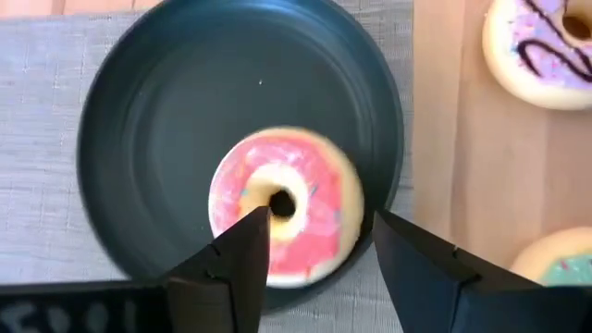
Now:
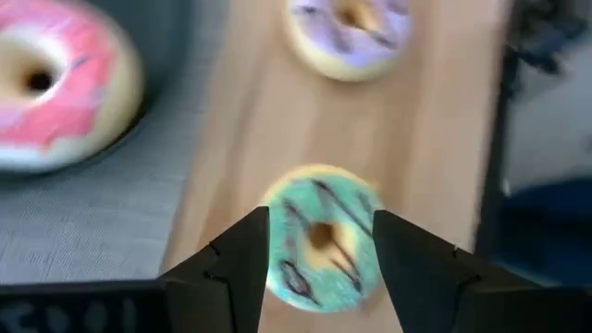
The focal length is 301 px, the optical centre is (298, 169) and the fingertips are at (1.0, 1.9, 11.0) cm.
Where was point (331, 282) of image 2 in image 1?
out of view
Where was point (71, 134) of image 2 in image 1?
[324, 259]
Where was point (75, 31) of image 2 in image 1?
[304, 160]
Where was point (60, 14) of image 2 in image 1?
[290, 147]
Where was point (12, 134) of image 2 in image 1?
[283, 267]
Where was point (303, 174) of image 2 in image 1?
[571, 253]
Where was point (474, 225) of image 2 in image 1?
out of view
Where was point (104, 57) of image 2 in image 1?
[331, 180]
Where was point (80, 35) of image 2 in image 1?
[308, 163]
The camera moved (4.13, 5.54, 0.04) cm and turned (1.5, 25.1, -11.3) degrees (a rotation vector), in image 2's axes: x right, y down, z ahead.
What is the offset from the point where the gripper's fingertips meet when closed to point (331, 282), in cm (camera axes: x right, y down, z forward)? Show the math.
Match in image 1: out of view, so can't triangulate
Depth by eye ~ 15.9 cm
Right of the camera = (x - centre x) * depth / focal length = (331 - 298) * 15.9 / 301 = 1.7 cm
Down from the camera = (y - centre y) * depth / focal length = (282 - 169) * 15.9 / 301 = 6.0 cm
Offset = (right, down, depth) - fingertips = (1.7, 6.0, 15.9) - (1.0, 1.9, 11.0) = (0.7, 4.1, 4.9) cm
Is that point where the fingertips would close? no
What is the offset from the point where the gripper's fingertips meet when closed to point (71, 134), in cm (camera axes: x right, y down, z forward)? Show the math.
Match in image 1: (324, 259)
Lens distortion: small
Without the rotation = (324, 259) rotated by (-1.5, -25.1, 11.3) degrees = (167, 265)
Disparity in y = 265 - 134 = 131 px
Pixels from centre = 265 - 169 = 96 px
Depth = (focal length * move down - pixels from centre * move ahead) / disparity = (301 * 5.54 - 96 * 0.04) / 131 = (1667.54 - 3.84) / 131 = 1663.7 / 131 = 12.7 cm
Right of the camera = (x - centre x) * depth / focal length = (71 - 298) * 12.7 / 301 = -9.6 cm
Down from the camera = (y - centre y) * depth / focal length = (134 - 169) * 12.7 / 301 = -1.5 cm
Offset = (right, down, depth) - fingertips = (-9.6, -1.5, 12.7) - (1.0, 1.9, 11.0) = (-10.6, -3.4, 1.7) cm
Is that point where the fingertips would close? no
